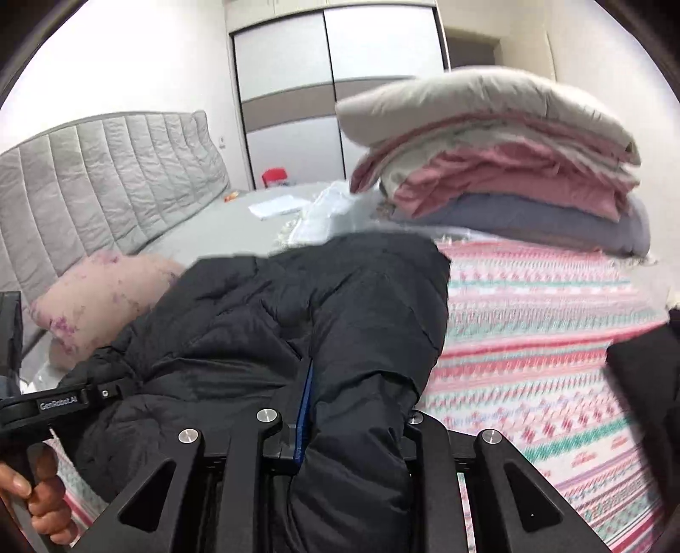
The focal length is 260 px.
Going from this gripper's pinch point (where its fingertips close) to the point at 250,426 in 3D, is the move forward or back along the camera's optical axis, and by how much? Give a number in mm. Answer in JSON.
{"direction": "back", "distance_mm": 62}

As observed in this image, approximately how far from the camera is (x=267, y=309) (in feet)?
0.590

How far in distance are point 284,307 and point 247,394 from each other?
64mm

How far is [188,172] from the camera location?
109.0cm

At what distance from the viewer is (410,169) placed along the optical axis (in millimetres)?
517

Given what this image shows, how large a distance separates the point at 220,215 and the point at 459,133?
3.198 ft

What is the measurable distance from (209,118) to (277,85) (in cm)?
69.2

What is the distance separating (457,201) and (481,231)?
98 mm

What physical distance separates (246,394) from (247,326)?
0.151 feet

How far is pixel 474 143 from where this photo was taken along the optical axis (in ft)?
1.509

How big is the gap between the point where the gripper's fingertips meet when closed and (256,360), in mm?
67

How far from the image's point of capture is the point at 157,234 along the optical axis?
87.2cm

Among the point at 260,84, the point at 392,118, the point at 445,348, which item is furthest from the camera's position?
the point at 260,84

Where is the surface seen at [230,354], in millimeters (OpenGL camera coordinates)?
(-76, -43, -164)

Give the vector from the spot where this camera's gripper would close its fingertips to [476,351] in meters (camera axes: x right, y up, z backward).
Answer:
(0.180, -0.042, -0.179)

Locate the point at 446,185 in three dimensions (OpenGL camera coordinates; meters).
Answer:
(0.233, 0.235, -0.508)

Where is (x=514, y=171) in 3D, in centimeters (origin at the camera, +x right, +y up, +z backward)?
(39.3, 27.3, -44.9)

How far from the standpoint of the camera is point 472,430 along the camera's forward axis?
22.1 cm

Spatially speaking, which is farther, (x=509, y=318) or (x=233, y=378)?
(x=509, y=318)

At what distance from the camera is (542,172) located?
1.369 feet

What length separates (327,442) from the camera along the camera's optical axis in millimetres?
67

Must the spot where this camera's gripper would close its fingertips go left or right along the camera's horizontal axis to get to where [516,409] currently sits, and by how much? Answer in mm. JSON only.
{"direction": "right", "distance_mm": 197}

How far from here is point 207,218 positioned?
1018 mm

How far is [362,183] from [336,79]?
5.748ft

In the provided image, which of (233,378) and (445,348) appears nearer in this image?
(233,378)

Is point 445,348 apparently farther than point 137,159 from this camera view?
No

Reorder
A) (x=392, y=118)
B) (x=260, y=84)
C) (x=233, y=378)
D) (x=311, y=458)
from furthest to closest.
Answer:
(x=260, y=84) → (x=392, y=118) → (x=233, y=378) → (x=311, y=458)
